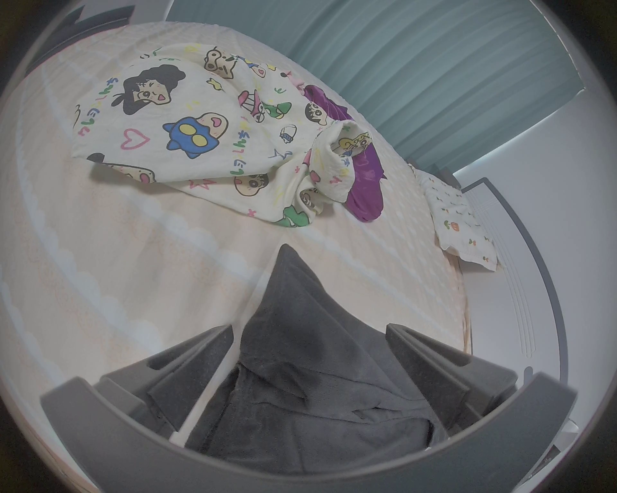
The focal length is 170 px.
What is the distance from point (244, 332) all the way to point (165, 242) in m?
0.089

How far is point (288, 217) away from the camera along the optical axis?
0.564ft

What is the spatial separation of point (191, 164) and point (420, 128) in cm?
158.1

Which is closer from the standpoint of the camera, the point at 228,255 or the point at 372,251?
the point at 228,255

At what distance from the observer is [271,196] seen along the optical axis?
161mm

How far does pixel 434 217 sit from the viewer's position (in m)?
0.628

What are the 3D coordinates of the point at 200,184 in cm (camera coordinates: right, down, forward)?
(-9.3, -5.4, 12.4)

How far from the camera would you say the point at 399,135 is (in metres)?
1.100

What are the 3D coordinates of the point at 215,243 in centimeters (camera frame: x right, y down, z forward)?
(-7.4, -0.2, 12.3)

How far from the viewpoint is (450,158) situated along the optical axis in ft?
3.496

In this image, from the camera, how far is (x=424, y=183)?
0.802 meters

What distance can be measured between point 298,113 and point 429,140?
4.840 feet

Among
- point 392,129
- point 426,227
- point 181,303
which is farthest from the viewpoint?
point 392,129

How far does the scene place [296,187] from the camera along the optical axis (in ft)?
0.534

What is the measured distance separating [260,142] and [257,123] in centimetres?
2.7

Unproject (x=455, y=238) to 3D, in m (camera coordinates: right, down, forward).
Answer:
(0.613, -0.033, 0.553)

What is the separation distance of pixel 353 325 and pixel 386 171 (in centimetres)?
52.6

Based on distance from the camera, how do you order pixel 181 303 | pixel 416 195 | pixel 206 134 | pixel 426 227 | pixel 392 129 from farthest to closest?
pixel 392 129 > pixel 416 195 > pixel 426 227 > pixel 206 134 > pixel 181 303

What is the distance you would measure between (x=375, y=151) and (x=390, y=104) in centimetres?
120.7

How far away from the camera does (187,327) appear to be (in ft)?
0.299

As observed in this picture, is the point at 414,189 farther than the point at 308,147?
Yes

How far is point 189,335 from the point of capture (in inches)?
3.53

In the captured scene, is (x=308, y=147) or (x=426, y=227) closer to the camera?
(x=308, y=147)
